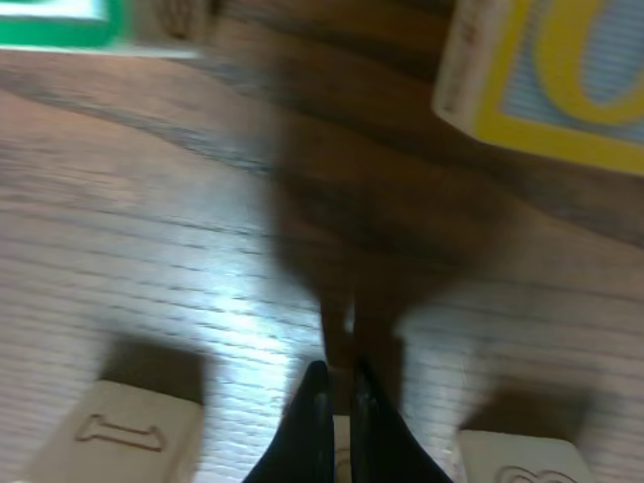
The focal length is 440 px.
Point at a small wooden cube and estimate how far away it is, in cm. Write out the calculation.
Location: (503, 458)
Endpoints: (460, 456), (580, 456)
Span in the image = 580 - 460 = 120 px
True span ≈ 2.9 cm
Depth = focal length × true span / span in the image = 440 × 2.9 / 120 = 10.6 cm
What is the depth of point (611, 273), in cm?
9.2
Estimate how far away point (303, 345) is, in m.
0.104
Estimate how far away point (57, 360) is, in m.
0.111
